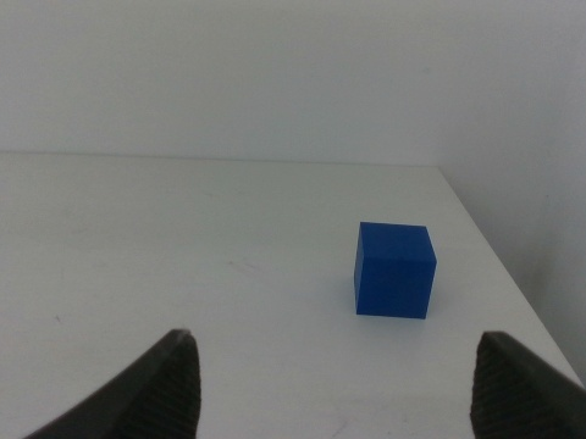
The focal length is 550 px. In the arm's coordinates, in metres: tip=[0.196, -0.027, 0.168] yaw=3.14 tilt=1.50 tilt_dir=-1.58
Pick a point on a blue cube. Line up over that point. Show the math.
Blue cube: pixel (393, 268)
Where the gripper would land: below the image
Error right in the image ≈ 0.056 m
Error up in the image ≈ 0.230 m
Image right, in the arm's axes = (cos(yaw), sin(yaw)) = (cos(3.14), sin(3.14)) = (-1.000, 0.002)
Image up, in the arm's axes = (-sin(yaw), cos(yaw)) = (-0.002, -1.000)
Move = error right × image right + error up × image up = 0.056 × (-1.000, 0.002) + 0.230 × (-0.002, -1.000) = (-0.056, -0.230) m
Target = tip + move = (0.196, -0.027) + (-0.056, -0.230) = (0.140, -0.257) m
Length of the move = √((-0.056)² + (-0.230)²) = 0.237 m
Lined up to begin with (within 0.02 m)? 0.237 ≥ 0.02, so no
